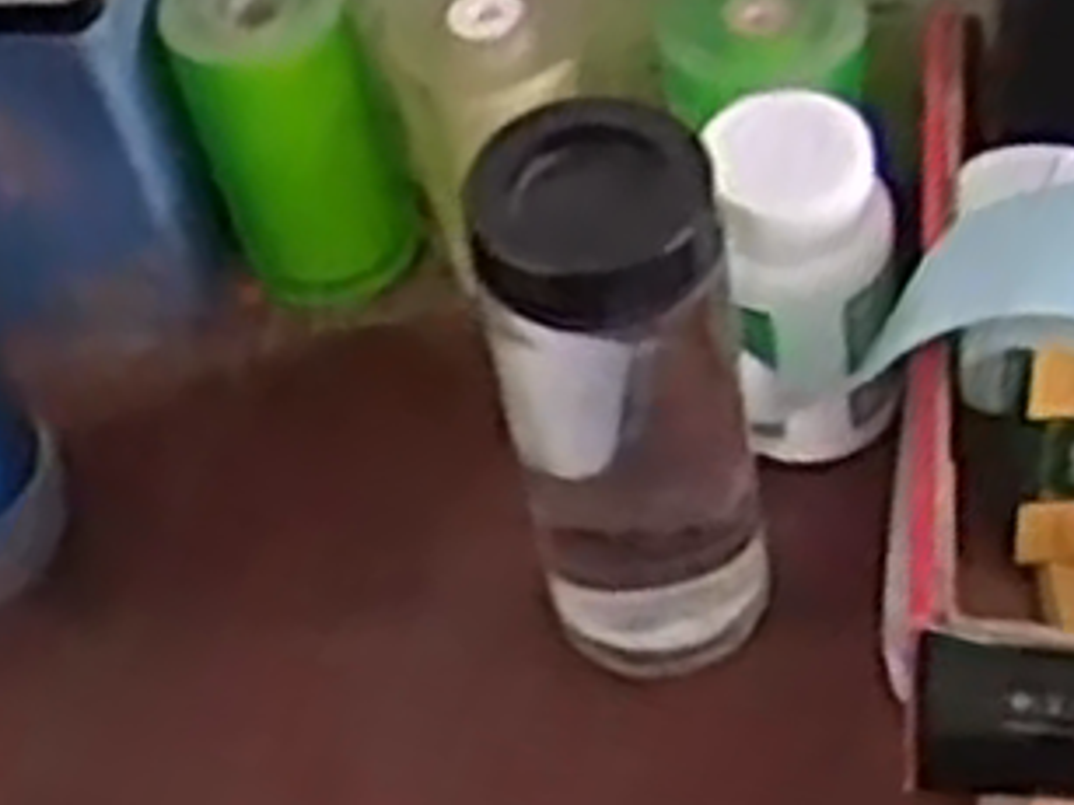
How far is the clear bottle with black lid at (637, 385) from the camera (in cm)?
68.8
